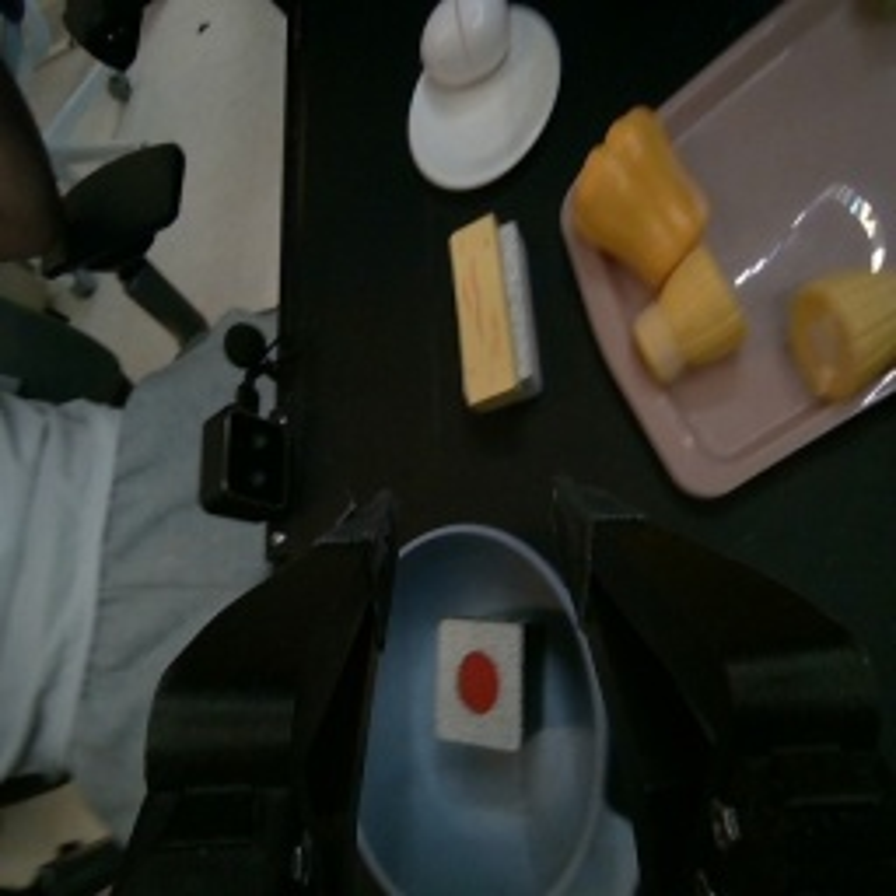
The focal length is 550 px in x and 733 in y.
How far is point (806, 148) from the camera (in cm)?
26.3
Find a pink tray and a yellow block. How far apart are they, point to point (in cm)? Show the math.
Pink tray: at (813, 264), depth ≈ 25.1 cm
Yellow block: at (488, 313), depth ≈ 29.0 cm
Gap in the image plane ≈ 14.8 cm
Depth gap = 29.0 − 25.1 = 3.9 cm
Straight-line distance = √(gap in the image plane² + depth gap²) = √(14.8² + 3.9²) = 15.3 cm
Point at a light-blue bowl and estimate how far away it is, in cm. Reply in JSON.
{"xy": [407, 754], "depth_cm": 27.5}
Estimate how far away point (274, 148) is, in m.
1.616
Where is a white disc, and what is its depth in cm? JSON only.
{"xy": [477, 103], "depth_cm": 35.3}
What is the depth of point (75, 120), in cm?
211.3
